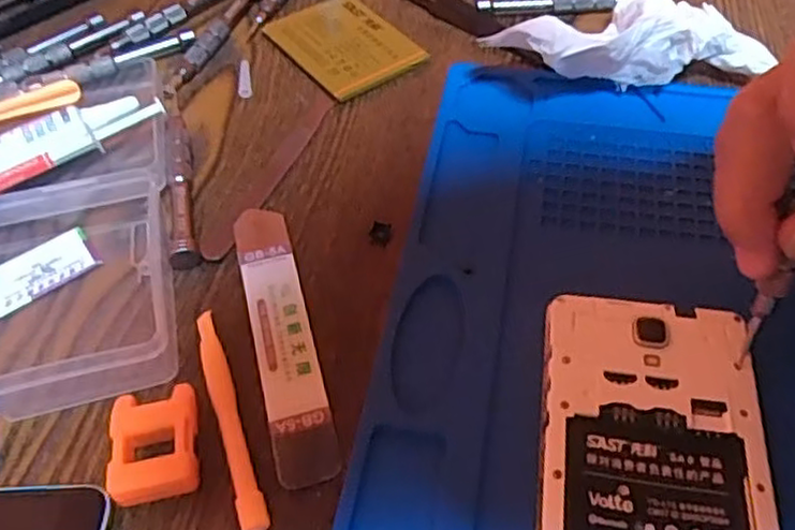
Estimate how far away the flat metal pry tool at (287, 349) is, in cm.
26.8
